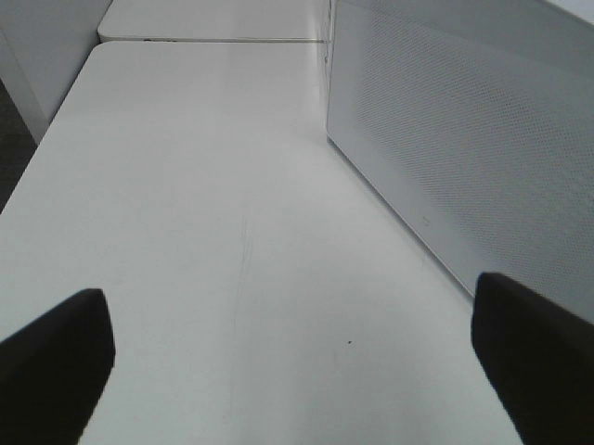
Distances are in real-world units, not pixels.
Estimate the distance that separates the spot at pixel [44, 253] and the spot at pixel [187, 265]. 13.9 cm.
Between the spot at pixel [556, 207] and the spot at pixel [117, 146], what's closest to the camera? The spot at pixel [556, 207].
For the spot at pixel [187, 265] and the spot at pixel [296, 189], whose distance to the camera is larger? The spot at pixel [296, 189].
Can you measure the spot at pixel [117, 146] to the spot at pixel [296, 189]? 22.3 cm.
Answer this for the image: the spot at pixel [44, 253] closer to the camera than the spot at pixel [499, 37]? No.
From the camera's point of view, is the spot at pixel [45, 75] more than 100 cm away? No.
